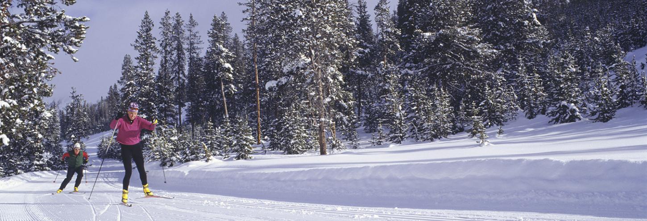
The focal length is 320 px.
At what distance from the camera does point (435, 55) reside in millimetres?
23578

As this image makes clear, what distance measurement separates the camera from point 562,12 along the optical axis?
59.0 m

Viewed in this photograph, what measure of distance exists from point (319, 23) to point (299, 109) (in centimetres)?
724

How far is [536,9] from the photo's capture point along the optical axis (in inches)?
1138

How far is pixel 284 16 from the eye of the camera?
17.9 m

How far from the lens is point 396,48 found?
1262 inches

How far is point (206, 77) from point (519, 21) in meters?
36.4

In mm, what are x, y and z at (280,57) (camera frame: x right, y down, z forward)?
(-2540, -3092, 18859)

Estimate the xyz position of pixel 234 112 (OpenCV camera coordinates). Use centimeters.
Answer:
(-1208, 21, 4359)

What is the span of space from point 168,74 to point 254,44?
43.7 ft

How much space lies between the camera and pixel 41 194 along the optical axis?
9.63 m

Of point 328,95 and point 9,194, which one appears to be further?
point 328,95

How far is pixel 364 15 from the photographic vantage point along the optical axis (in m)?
40.3

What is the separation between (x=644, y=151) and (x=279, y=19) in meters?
16.3

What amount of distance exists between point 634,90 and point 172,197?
68.9ft

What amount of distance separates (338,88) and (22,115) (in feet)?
45.9

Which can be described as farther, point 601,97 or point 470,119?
point 470,119

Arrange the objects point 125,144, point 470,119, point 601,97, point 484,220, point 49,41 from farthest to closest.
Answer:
point 470,119 → point 601,97 → point 49,41 → point 125,144 → point 484,220

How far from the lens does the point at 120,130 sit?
249 inches

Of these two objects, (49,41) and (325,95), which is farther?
(325,95)

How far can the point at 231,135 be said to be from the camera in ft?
75.8

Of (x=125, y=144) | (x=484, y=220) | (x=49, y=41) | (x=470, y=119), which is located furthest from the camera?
(x=470, y=119)

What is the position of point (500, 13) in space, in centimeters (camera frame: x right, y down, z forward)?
(1536, -843, 2777)
